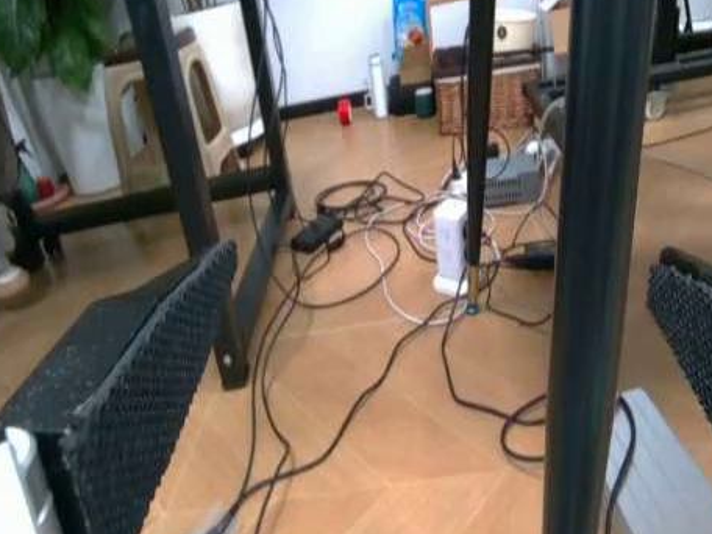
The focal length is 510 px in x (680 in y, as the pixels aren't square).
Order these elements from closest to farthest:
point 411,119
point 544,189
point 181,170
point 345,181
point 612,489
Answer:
point 612,489
point 181,170
point 544,189
point 345,181
point 411,119

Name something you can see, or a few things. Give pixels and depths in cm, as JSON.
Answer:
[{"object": "black table leg", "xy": [600, 234], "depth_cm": 29.4}]

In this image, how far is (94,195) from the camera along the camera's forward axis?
2281 mm

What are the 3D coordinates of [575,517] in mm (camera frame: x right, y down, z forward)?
(158, 134, 347)

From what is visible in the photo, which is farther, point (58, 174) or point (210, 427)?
point (58, 174)

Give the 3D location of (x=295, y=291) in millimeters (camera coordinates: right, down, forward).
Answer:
(-151, 46, 1348)

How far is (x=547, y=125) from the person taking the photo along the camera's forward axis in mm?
1527

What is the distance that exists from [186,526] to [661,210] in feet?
4.131

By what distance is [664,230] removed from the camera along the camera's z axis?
1203 mm

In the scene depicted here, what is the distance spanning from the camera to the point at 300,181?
1973 millimetres

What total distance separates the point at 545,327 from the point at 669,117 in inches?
44.94

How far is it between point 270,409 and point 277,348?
0.167m

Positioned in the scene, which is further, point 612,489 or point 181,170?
point 181,170

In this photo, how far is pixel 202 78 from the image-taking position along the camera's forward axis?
1.975 meters

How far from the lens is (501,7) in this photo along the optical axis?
2.071 m

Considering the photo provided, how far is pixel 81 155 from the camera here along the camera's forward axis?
2.229 m

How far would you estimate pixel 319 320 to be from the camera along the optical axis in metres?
1.227

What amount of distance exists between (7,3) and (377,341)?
5.805ft
